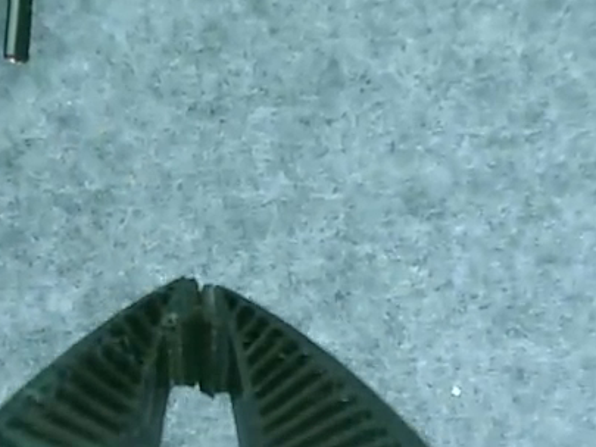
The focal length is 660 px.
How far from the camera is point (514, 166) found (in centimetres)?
16.7

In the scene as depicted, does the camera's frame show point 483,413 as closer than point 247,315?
No

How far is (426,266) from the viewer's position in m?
0.169

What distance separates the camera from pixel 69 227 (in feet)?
0.527

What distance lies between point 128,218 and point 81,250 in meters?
0.014

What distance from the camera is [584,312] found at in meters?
0.174

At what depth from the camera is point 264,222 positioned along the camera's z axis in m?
0.164

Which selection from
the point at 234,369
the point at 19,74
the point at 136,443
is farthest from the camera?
the point at 19,74

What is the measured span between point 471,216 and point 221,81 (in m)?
0.070

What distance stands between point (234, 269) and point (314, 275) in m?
0.020

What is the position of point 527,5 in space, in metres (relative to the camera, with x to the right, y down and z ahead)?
(0.055, -0.052, 0.161)

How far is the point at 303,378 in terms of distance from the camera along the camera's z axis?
10.4cm

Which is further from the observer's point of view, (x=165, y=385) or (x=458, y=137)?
(x=458, y=137)

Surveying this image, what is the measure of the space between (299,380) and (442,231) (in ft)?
0.251

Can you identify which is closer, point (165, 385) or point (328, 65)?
point (165, 385)

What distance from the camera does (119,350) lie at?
0.348 ft

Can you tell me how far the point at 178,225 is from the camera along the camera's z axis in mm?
163

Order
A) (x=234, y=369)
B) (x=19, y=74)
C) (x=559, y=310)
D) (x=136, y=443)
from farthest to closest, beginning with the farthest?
(x=559, y=310) → (x=19, y=74) → (x=234, y=369) → (x=136, y=443)

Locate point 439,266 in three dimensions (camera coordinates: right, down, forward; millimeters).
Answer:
(35, 11, 169)

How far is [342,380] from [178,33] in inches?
3.67

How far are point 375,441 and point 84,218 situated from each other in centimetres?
9.7

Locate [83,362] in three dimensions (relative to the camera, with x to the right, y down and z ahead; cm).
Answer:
(-3.3, 2.2, 10.3)

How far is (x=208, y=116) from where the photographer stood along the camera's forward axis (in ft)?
0.522
